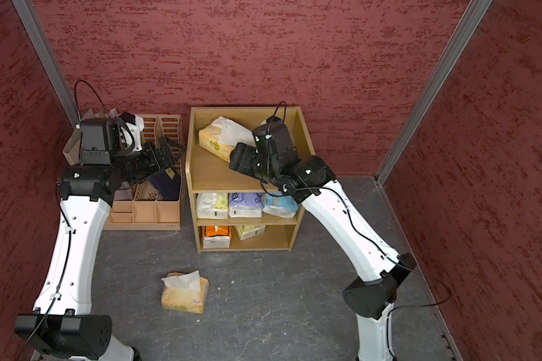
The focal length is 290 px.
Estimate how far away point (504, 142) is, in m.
0.72
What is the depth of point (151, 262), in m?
0.98
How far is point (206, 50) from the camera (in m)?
0.87
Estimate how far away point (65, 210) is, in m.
0.46
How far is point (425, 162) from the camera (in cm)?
100.5
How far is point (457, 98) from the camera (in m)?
0.86
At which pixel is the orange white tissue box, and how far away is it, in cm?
(215, 237), 94.3 cm
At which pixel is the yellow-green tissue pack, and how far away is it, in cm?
(209, 205), 83.9 cm
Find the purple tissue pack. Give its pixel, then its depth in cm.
(242, 205), 85.4 cm
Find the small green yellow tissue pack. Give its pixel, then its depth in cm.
(253, 230), 98.9 cm
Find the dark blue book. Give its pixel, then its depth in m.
(167, 188), 1.085 m
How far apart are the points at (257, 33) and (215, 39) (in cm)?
12.3
